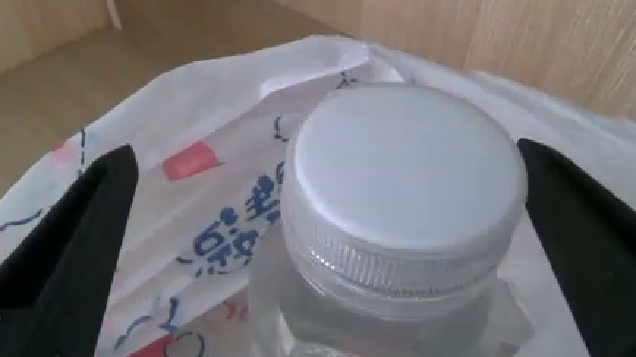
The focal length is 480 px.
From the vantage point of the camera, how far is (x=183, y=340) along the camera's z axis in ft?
0.79

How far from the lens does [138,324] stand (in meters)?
0.23

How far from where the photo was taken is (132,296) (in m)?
0.23

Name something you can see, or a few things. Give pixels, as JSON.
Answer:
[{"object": "shopping bag", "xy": [183, 214]}, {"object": "upright bottle", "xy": [403, 199]}]

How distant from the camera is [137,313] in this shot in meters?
0.23

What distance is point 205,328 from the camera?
245 mm

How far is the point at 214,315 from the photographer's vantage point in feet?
0.81
